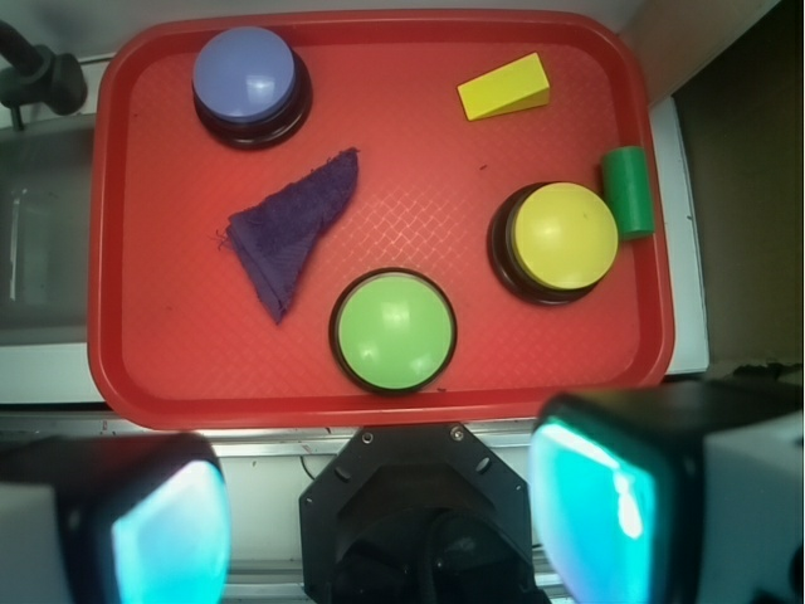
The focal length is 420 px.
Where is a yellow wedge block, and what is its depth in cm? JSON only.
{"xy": [503, 89], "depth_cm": 31.8}
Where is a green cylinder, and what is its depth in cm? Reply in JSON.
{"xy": [627, 193], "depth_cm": 30.6}
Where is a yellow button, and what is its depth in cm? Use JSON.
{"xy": [564, 238], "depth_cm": 28.4}
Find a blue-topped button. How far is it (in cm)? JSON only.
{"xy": [248, 77], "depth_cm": 29.8}
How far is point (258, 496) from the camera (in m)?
0.313
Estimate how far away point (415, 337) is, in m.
0.277
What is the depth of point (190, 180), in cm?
32.2
